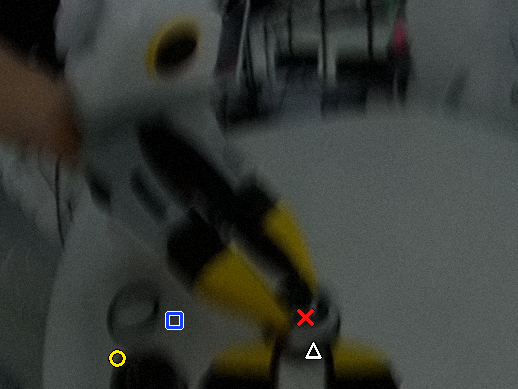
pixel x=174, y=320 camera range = 0.148 m.
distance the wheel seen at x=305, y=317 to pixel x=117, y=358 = 0.121 m.
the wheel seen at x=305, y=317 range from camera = 0.117 m.
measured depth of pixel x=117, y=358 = 0.120 m.
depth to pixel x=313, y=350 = 0.110 m.
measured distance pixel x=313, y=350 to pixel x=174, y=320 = 0.092 m.
